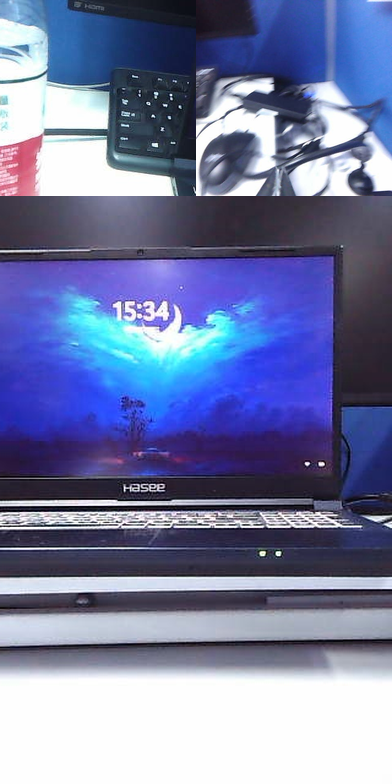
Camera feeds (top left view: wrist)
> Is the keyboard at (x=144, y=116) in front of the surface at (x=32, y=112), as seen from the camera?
No
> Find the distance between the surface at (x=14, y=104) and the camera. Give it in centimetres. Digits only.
20.0
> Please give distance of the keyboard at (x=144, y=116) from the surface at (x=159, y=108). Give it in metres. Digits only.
0.023
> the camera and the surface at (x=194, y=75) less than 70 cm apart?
Yes
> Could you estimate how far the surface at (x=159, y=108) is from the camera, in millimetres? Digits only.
402
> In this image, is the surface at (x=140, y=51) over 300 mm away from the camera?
Yes
